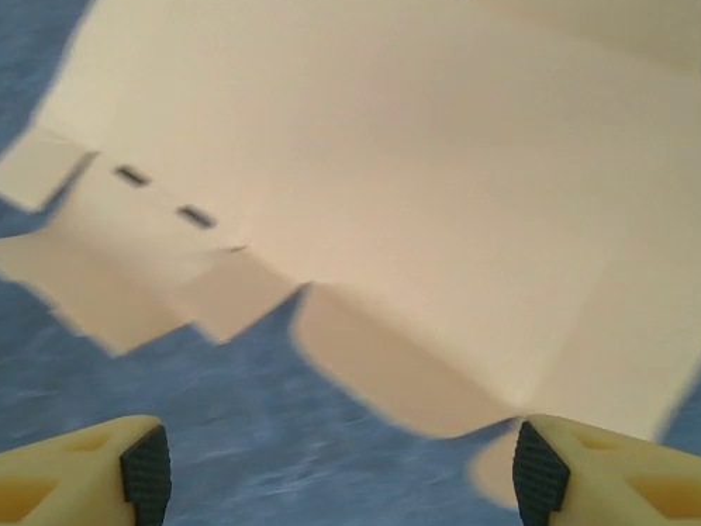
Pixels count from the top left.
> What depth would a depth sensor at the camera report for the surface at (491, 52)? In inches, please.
8.7 inches
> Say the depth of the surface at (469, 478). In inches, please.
8.4 inches
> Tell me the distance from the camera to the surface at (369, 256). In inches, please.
9.2 inches
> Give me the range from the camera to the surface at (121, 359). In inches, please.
11.1 inches
